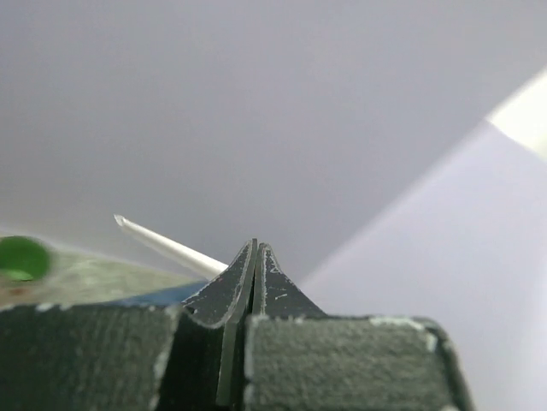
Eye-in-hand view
Where along the depth axis is point (198, 20), counting from the camera? A rough figure will do. Write numbers in words.
Answer:
Fifty-six centimetres
camera to point (80, 173) distance pls
A rough figure will do. Write numbers in words.
Answer:
Sixty-eight centimetres
I want the one farther from the camera, point (345, 66) or point (497, 201).
Answer:
Point (497, 201)
Identify whichever of point (235, 294) and point (198, 60) lies farther from the camera.
Answer:
Point (198, 60)
How far into the scene is point (183, 172), counting from the camera? A rough figure will do. Write numbers in words.
Answer:
Seventy-five centimetres
Could you tell me how far apart point (345, 66) and point (235, 294) really are? A rough figure will do. Write numbers in words.
Answer:
Seventy-one centimetres
